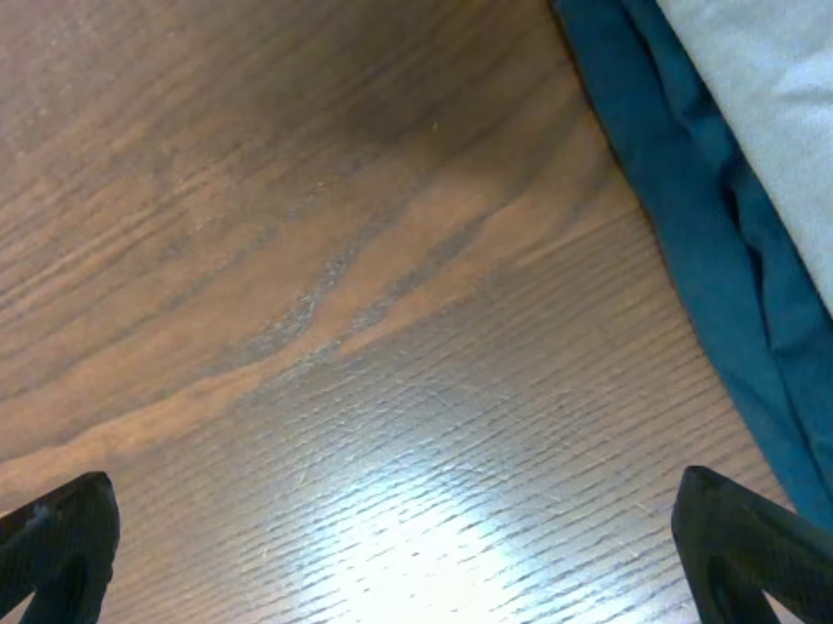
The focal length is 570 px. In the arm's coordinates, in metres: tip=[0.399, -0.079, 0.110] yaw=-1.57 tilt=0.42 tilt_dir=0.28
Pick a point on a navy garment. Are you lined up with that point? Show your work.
Navy garment: at (773, 345)
Where the gripper would land: (431, 395)
Offset right in the image ≈ 0.118 m
Offset up in the image ≈ 0.022 m
Image right, in the arm's axes = (cos(yaw), sin(yaw)) = (cos(-1.57), sin(-1.57)) = (0.001, -1.000)
Image up, in the arm's axes = (-sin(yaw), cos(yaw)) = (1.000, 0.001)
Move = offset right × image right + offset up × image up = 0.118 × (0.001, -1.000) + 0.022 × (1.000, 0.001) = (0.022, -0.118) m
Target = tip + move = (0.399, -0.079) + (0.022, -0.118) = (0.421, -0.197) m
Distance to move = √(0.022² + (-0.118)²) = 0.120 m
Lined up (within 0.02 m)? 0.120 ≥ 0.02, so no
